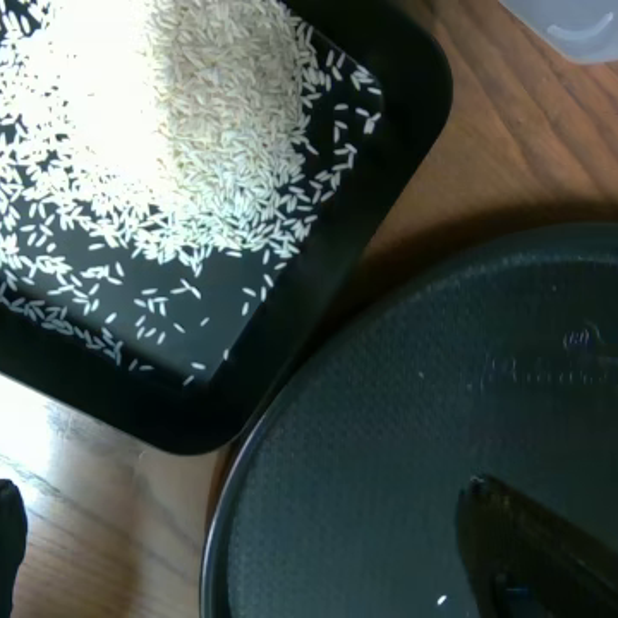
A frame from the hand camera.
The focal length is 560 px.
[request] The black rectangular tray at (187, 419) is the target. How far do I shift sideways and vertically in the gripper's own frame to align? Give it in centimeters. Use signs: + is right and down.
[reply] [-2.4, 8.1]
